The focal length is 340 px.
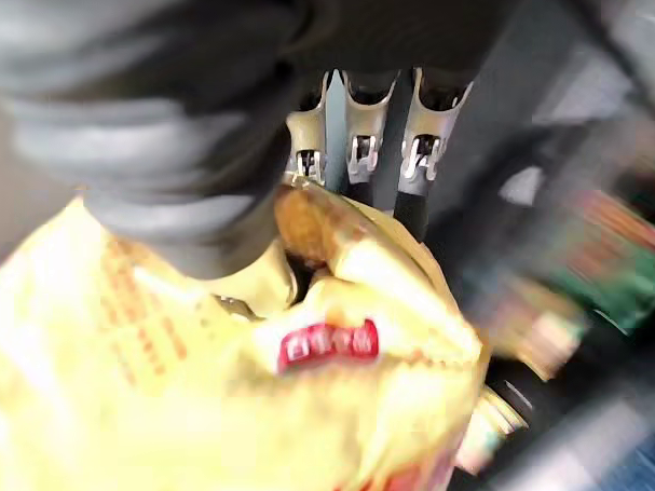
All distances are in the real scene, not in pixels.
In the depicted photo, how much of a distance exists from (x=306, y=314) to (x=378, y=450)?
4.1 cm

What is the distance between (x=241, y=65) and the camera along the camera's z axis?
0.053m

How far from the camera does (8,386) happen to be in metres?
0.087

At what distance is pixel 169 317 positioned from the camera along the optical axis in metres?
0.092

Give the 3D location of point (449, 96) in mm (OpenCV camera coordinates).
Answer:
(41, -51, 121)

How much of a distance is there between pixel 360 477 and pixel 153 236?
0.080 meters

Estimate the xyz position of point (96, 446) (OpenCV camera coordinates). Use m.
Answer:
(-0.059, 0.051, 0.082)

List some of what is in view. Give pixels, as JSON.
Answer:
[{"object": "crumpled yellow bag", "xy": [303, 381]}]

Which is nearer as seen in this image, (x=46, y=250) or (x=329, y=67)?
(x=329, y=67)

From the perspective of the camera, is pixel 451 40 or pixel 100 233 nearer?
pixel 451 40

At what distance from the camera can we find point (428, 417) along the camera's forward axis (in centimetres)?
9.6

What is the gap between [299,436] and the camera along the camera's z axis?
86mm

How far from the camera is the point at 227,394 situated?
84mm

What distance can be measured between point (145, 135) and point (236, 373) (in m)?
0.062

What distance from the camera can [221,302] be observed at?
9.7 centimetres

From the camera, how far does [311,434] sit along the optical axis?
0.086 m

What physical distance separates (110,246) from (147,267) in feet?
0.043
